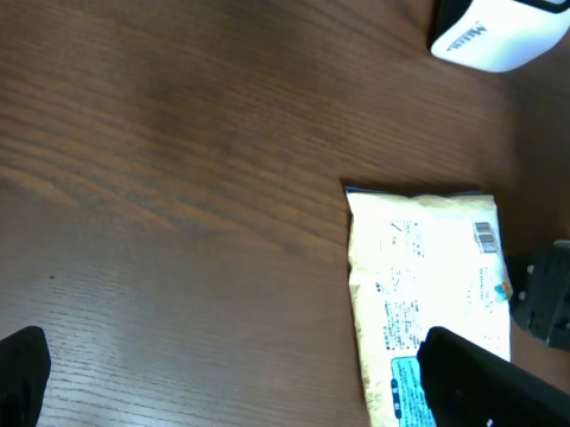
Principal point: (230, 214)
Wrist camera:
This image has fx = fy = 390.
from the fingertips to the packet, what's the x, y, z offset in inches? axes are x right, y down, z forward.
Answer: (6.2, 0.8, 8.0)
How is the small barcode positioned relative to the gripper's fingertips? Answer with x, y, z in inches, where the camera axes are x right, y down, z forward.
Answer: (7.8, -0.8, 8.0)
